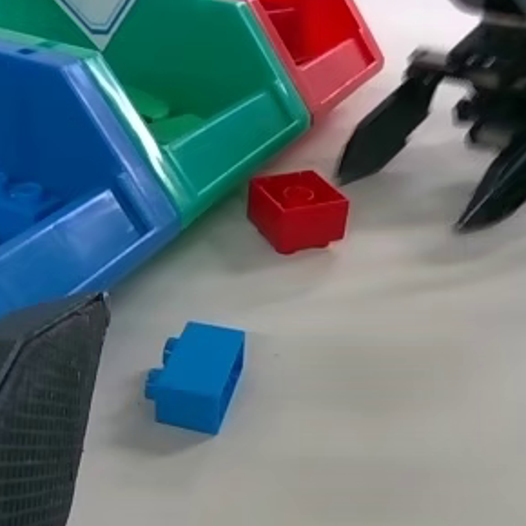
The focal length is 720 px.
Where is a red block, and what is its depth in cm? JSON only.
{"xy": [296, 209], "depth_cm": 28.2}
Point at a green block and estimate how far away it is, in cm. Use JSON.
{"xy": [216, 69], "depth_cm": 35.0}
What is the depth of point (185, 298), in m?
0.27
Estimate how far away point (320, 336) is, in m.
0.25
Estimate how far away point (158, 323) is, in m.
0.25
